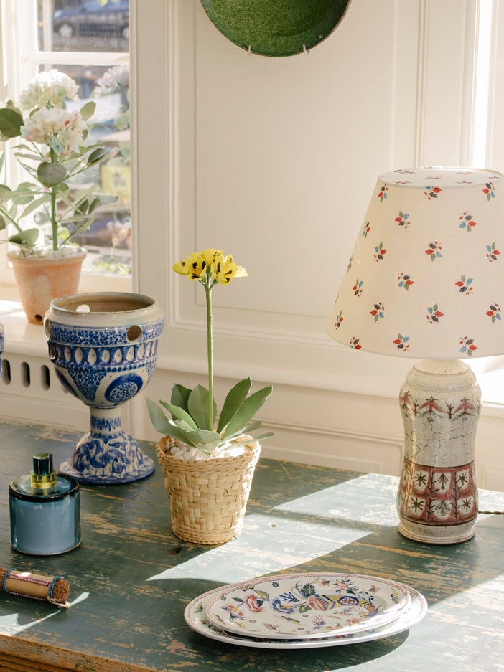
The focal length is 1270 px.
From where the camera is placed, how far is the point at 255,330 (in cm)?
238

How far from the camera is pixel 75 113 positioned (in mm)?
2526

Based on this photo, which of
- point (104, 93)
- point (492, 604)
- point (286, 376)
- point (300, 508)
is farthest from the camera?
point (104, 93)

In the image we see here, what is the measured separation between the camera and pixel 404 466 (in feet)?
6.07

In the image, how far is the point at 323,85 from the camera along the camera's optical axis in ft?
7.38

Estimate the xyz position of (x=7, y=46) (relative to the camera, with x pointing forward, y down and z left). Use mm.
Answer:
(2868, -651, 551)

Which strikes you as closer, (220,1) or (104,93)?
(220,1)

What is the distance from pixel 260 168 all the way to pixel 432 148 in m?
0.32

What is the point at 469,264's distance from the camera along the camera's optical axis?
1.72 m

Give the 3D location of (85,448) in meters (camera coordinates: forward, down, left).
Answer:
(2.05, 0.18, 0.27)

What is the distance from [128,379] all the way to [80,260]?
736 millimetres

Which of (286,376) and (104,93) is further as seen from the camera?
(104,93)

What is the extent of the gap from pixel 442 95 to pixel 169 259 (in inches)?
23.5

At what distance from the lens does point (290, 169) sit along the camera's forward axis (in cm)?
230

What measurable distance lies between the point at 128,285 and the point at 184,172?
0.53 meters

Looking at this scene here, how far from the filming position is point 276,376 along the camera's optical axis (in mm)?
2353

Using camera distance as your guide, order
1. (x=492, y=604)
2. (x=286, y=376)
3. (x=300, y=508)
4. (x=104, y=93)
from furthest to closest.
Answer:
(x=104, y=93) > (x=286, y=376) > (x=300, y=508) > (x=492, y=604)

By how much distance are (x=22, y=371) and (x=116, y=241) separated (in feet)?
1.35

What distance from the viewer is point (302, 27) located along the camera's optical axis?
7.22 ft

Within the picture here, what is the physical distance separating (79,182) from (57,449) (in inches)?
34.3

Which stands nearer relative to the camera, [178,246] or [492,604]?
[492,604]

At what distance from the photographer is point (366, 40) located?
7.23ft

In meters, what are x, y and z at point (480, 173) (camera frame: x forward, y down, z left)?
(1.79, -0.22, -0.32)
